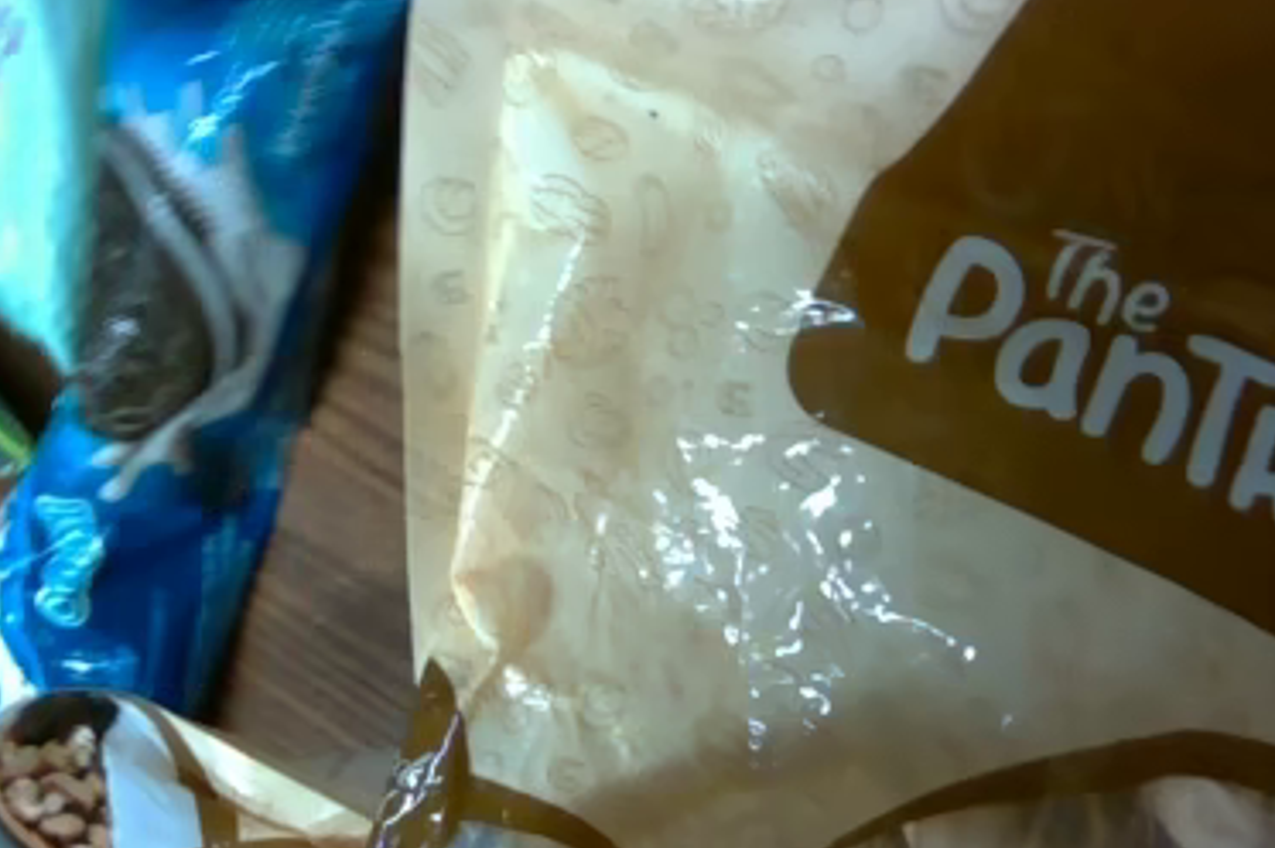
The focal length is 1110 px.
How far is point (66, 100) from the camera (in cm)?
18.0
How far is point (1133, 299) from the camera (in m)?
0.12
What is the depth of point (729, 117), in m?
0.14
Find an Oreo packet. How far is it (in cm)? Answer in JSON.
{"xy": [261, 5], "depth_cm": 14.8}
